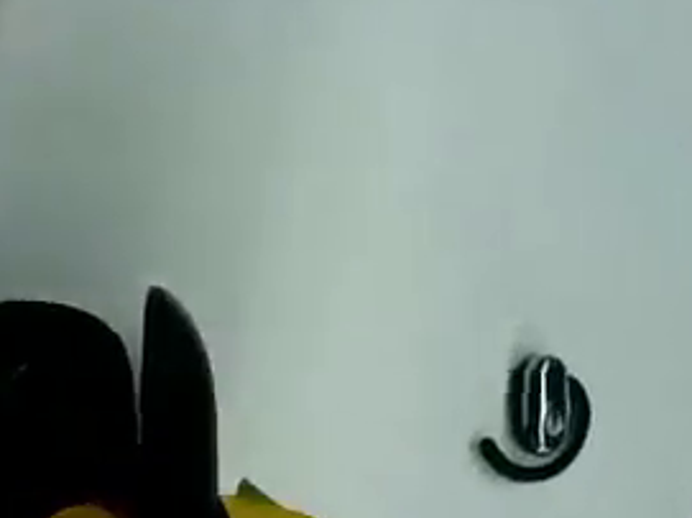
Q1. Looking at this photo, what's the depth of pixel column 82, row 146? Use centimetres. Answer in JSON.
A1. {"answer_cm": 15.2}

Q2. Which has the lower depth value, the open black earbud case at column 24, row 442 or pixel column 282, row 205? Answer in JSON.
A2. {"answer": "open black earbud case at column 24, row 442"}

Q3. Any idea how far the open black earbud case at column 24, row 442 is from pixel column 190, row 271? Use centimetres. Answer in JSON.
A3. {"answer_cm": 6.9}

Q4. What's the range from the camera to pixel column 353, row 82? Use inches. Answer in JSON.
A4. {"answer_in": 7.2}

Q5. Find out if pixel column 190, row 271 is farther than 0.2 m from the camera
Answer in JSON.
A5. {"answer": false}

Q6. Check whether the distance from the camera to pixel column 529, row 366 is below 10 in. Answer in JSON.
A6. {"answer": true}

